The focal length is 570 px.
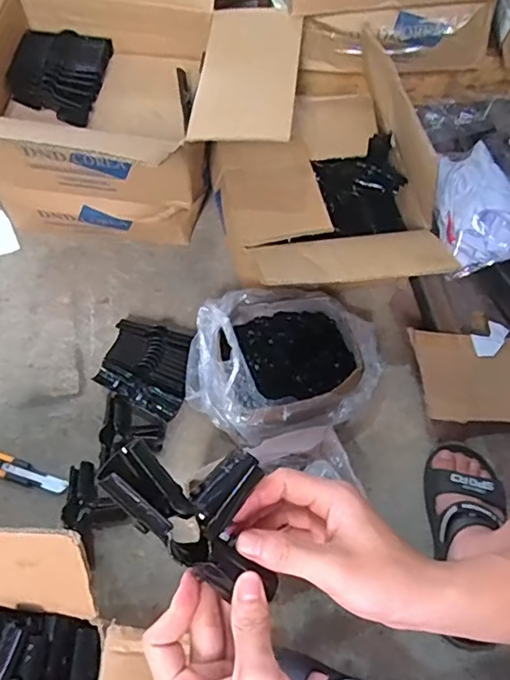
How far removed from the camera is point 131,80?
0.909 meters

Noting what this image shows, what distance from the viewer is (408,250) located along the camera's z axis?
0.761 metres

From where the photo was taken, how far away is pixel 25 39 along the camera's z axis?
36.08 inches

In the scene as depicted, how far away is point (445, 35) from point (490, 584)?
81.3cm

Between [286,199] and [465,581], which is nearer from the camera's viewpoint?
[465,581]

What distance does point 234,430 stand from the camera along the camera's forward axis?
769 mm

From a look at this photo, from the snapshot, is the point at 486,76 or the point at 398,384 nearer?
the point at 398,384

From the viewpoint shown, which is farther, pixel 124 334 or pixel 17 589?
pixel 124 334

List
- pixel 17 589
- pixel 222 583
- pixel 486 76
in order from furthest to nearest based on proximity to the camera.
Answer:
1. pixel 486 76
2. pixel 17 589
3. pixel 222 583

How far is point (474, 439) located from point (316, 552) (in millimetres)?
554

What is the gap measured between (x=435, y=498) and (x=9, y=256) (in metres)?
0.770

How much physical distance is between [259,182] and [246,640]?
2.289 feet

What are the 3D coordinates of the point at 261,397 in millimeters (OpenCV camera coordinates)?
(9, 75, 730)

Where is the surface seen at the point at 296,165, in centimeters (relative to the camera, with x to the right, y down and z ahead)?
(6.5, -27.1, 89.9)

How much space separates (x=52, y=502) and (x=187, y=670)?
49.6 centimetres

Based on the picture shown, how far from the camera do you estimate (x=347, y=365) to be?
32.95 inches

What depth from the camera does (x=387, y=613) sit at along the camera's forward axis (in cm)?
34.6

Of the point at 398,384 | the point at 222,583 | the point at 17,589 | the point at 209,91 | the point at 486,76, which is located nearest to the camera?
the point at 222,583

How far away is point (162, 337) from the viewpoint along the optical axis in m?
0.868

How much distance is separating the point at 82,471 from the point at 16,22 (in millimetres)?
679

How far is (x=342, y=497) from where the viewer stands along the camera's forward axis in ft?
1.223

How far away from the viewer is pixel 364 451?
809 millimetres

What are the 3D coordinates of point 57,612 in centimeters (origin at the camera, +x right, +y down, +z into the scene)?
(-20.4, 28.3, 58.8)
